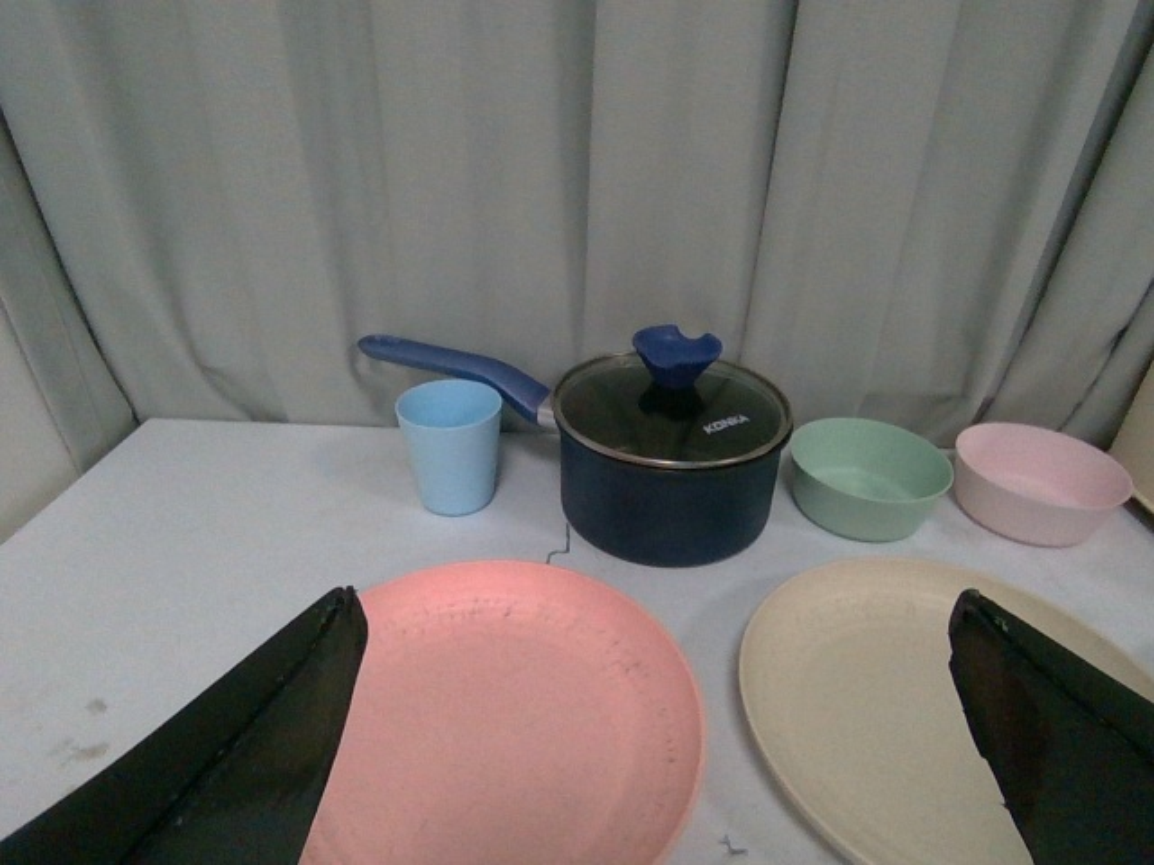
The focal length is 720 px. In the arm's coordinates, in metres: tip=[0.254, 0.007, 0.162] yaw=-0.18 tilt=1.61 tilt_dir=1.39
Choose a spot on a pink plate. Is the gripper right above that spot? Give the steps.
Pink plate: pixel (507, 712)
Spot straight below the gripper: below the image
Gap right in the image ≈ -0.036 m
Gap up in the image ≈ 0.199 m
Image right, in the arm's axes = (cos(yaw), sin(yaw)) = (cos(-0.18), sin(-0.18)) = (0.984, -0.179)
Image up, in the arm's axes = (-sin(yaw), cos(yaw)) = (0.179, 0.984)
Move = gap right · image right + gap up · image up = -0.036 · (0.984, -0.179) + 0.199 · (0.179, 0.984) = (0.000, 0.202) m
New position = tip + move = (0.254, 0.007) + (0.000, 0.202) = (0.254, 0.209) m
Distance to move = √(0.000² + 0.202²) = 0.202 m
Lined up (within 0.02 m)? 0.202 ≥ 0.02, so no
